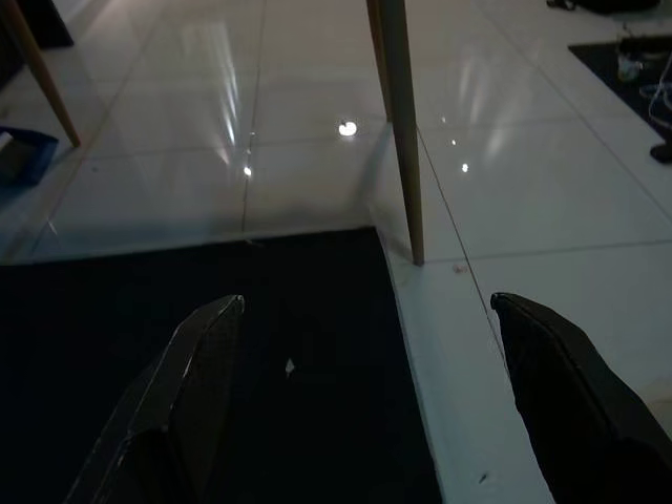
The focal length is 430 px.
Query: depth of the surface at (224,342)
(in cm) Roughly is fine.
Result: Roughly 9 cm.
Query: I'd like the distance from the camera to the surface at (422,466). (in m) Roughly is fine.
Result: I'd say 0.72 m.
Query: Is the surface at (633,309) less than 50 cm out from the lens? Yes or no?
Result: no
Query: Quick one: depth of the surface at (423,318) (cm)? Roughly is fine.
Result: 91 cm, roughly.
